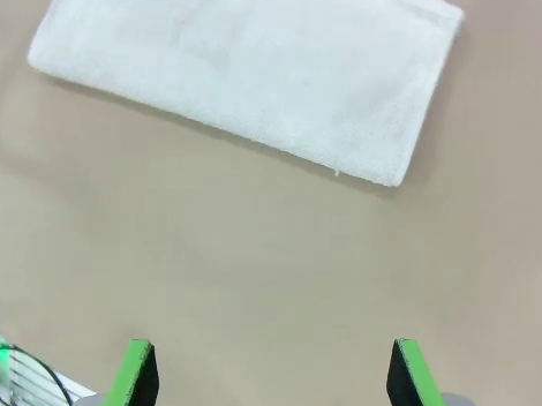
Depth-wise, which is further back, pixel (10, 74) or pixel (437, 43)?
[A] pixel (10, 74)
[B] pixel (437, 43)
A
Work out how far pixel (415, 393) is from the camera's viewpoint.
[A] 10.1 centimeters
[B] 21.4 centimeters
A
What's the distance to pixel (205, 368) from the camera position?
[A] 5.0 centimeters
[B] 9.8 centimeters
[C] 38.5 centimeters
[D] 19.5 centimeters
C
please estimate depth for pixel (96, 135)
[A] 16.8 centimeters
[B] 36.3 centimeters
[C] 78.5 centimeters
B
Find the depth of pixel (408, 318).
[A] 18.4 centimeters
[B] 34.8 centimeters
B
